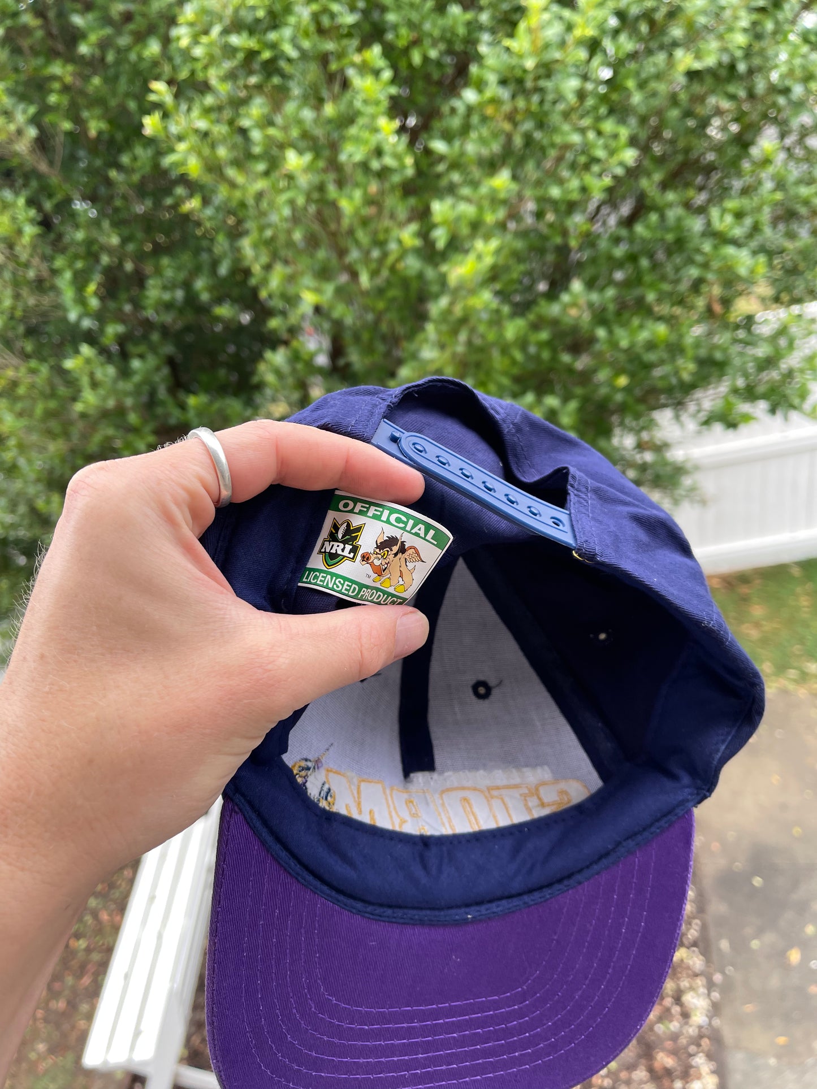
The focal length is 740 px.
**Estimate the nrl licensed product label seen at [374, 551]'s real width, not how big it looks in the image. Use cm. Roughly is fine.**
4 centimeters

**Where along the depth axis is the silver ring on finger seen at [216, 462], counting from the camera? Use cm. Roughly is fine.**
19 centimeters

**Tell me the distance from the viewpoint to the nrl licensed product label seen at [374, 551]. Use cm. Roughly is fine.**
21 centimeters

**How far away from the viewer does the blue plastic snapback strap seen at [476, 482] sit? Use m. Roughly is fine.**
0.21 meters

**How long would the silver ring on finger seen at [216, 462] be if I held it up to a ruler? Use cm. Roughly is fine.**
2 centimeters

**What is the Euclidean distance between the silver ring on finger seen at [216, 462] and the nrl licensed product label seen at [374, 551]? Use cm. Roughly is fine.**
5 centimeters

